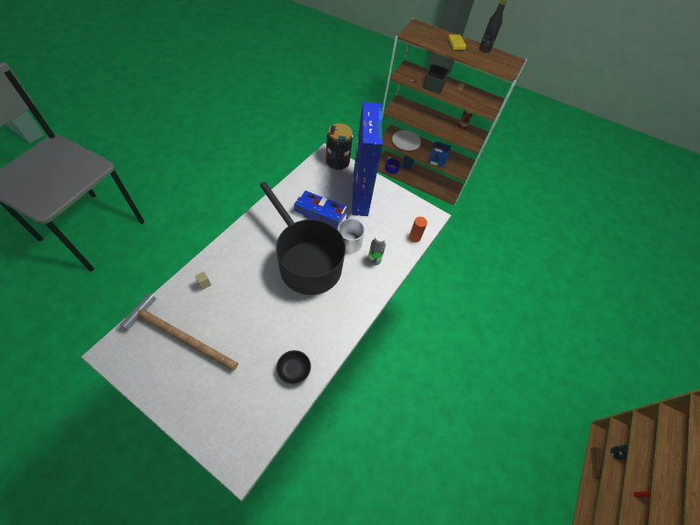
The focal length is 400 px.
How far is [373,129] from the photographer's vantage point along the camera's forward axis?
44.13 inches

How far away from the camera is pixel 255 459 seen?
0.948m

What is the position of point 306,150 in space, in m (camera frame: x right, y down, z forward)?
(-0.305, -0.785, 2.788)

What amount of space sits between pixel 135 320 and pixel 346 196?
768 millimetres

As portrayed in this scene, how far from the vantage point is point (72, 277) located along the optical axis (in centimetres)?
213.5

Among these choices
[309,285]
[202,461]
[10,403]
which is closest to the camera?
[202,461]

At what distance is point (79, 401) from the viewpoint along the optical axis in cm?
182.0

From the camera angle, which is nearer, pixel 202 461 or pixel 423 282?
pixel 202 461

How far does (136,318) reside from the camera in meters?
1.086

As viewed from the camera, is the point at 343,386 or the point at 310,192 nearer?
the point at 310,192

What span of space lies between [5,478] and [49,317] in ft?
2.380

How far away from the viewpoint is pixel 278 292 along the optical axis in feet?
3.885

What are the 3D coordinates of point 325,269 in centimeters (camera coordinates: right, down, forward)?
(-7.5, 2.3, 123.4)

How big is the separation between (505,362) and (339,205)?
1362 millimetres

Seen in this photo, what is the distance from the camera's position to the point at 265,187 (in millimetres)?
1209

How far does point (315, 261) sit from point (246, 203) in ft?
4.640

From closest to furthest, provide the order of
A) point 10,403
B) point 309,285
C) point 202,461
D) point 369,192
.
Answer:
point 202,461 < point 309,285 < point 369,192 < point 10,403

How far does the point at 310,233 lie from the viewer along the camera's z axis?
124.5 cm

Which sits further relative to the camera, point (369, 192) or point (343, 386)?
point (343, 386)

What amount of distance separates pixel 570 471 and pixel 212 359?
69.15 inches

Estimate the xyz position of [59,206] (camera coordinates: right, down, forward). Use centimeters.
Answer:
(-133.6, -25.9, 181.9)

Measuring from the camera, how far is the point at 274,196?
120.3 cm

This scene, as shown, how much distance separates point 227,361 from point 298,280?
0.286 m
